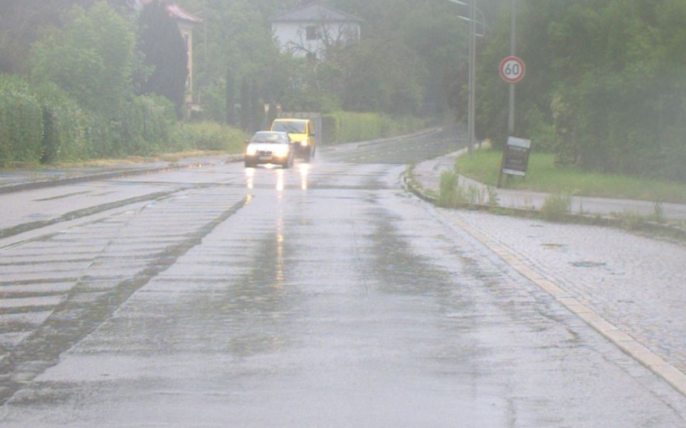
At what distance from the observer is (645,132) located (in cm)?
6726

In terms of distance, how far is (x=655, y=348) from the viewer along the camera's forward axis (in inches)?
735

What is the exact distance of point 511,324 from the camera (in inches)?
2471

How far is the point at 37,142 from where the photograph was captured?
249ft

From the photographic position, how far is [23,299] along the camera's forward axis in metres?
22.9

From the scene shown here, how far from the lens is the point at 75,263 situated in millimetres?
28289

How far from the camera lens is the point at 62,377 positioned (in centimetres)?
1598

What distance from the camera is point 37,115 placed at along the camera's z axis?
249ft

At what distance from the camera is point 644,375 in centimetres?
1684
